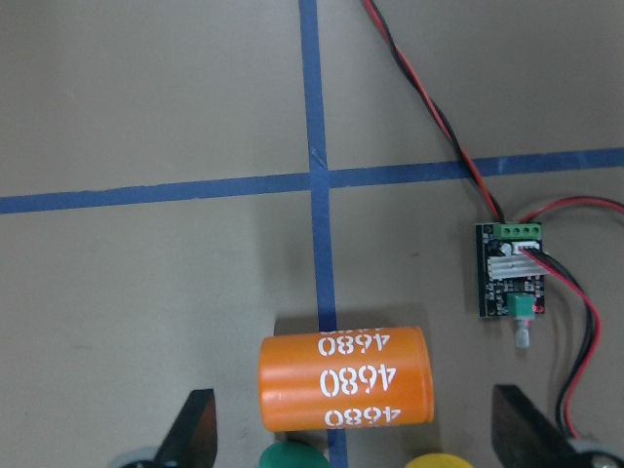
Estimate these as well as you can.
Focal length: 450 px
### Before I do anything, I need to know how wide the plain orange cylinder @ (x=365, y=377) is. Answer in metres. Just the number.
0.045

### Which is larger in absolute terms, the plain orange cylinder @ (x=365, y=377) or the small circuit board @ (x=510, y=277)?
plain orange cylinder

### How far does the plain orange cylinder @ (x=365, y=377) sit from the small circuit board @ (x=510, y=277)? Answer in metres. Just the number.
0.094

